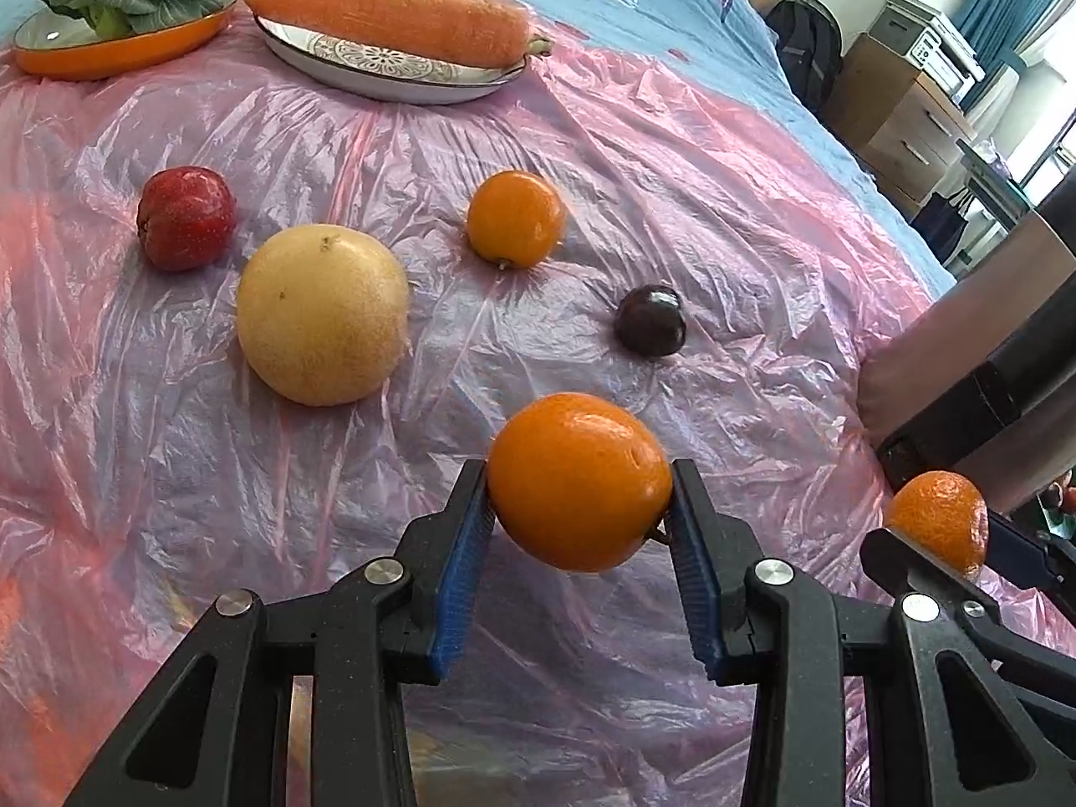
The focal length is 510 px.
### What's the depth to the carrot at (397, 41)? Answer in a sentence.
The distance from the camera to the carrot at (397, 41) is 256 mm.

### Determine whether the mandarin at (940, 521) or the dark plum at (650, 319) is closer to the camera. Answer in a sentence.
In the comparison between the mandarin at (940, 521) and the dark plum at (650, 319), the closer to the camera is the mandarin.

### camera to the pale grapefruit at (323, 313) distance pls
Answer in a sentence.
The distance from the camera to the pale grapefruit at (323, 313) is 115 mm.

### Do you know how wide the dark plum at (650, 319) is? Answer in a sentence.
From the image, the width of the dark plum at (650, 319) is estimated at 29 mm.

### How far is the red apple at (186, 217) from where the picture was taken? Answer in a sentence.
From the lens, the red apple at (186, 217) is about 118 mm away.

